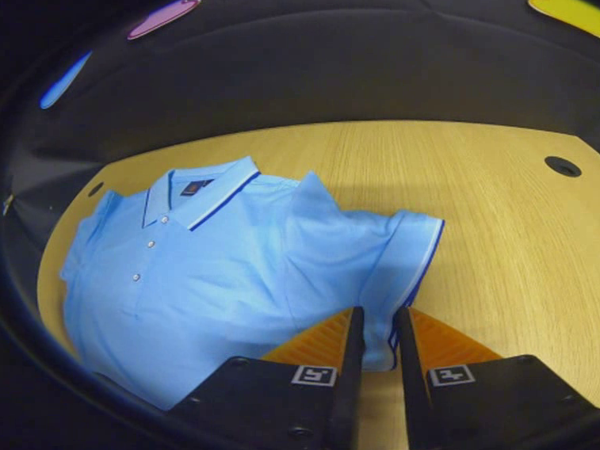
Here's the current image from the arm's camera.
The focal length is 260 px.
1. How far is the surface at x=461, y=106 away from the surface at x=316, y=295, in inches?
I get 14.9 inches.
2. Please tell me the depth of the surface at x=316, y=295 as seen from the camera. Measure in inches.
Close to 6.9 inches.
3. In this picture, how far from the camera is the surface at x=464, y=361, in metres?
I'd estimate 0.070 metres.
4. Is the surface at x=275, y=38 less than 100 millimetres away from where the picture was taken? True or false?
false
